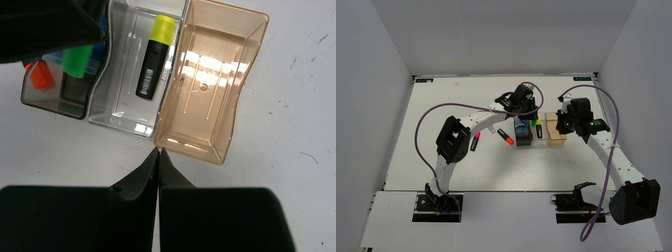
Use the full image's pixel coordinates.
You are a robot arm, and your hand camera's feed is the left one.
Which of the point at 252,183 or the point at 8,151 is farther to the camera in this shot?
the point at 8,151

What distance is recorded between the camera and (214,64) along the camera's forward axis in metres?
0.270

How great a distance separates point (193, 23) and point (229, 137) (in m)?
0.151

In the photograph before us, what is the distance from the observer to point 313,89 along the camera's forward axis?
10.33 inches

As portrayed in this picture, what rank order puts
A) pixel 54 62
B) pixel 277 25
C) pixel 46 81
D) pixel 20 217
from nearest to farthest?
pixel 20 217
pixel 54 62
pixel 277 25
pixel 46 81

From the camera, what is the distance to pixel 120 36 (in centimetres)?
27.5

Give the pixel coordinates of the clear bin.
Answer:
(123, 122)

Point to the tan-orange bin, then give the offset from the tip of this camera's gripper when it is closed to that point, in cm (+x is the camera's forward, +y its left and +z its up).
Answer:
(210, 142), offset (13.6, -6.5, -0.1)

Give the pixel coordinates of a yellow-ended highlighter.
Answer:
(154,57)

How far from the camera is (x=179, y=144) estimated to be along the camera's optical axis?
0.291 m

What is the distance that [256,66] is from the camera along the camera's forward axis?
26.6cm

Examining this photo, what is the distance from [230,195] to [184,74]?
0.839 ft

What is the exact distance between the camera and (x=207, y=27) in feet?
0.858

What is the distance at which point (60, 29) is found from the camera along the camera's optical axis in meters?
0.144

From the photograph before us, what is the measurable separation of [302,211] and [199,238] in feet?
1.091

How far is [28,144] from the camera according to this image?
0.314 m

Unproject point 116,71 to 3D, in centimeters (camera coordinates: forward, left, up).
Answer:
(28.5, 7.2, 8.0)

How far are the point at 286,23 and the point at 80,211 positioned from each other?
1.023 feet

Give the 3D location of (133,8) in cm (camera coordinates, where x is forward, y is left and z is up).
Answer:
(27.0, 4.6, 15.9)

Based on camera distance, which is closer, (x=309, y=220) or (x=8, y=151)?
(x=309, y=220)
